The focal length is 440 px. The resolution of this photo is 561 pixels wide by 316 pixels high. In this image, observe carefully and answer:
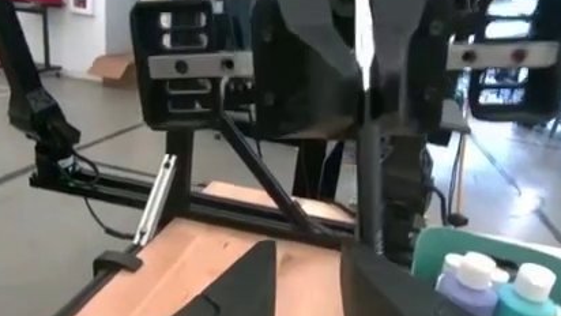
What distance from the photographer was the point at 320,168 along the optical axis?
1222mm

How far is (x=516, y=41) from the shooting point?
18.7cm

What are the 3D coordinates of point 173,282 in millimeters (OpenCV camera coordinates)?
(-139, 162, 563)

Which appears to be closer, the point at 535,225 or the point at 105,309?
the point at 105,309

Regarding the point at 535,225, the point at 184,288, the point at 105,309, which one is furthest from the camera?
the point at 535,225

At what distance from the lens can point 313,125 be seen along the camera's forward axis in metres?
0.149

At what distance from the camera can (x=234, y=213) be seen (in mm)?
745

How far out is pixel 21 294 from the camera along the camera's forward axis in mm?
1693

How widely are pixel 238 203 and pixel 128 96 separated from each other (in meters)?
4.673

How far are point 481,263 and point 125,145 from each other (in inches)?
134.26

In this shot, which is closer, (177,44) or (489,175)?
(177,44)

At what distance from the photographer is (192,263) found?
610 millimetres

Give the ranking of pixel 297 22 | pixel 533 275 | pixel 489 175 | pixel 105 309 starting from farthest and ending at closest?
pixel 489 175
pixel 105 309
pixel 533 275
pixel 297 22

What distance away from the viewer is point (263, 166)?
68.9 centimetres

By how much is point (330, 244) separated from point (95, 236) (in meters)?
1.806

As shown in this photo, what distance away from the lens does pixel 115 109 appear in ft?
14.473

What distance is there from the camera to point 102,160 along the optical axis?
313.5 cm

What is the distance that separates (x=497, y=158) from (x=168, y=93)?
4.994m

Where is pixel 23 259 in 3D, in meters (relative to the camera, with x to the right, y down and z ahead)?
(-1.141, 0.451, 1.909)

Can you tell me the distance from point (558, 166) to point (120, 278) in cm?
511.9

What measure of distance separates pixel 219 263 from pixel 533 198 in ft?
12.131

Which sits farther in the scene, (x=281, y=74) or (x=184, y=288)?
(x=184, y=288)

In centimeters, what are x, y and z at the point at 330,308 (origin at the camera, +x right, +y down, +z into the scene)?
(6.3, 19.1, 55.2)
